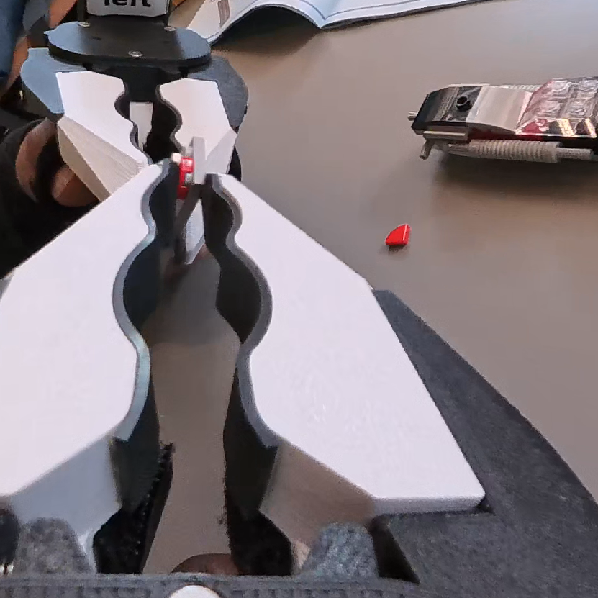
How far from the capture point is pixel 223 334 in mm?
269

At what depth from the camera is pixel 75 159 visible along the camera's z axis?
17.8 centimetres

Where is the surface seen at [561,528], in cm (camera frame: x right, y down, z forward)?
(2.7, 2.4, 7.2)

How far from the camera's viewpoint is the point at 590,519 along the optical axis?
7.4 cm

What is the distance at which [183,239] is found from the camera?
0.161 meters

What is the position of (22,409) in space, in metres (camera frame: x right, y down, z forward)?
(-0.036, 0.014, 0.071)

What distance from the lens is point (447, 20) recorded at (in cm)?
27.9

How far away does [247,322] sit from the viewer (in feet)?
0.341

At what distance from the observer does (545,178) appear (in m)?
0.213

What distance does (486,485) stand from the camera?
0.075 metres

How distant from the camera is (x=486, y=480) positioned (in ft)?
0.247
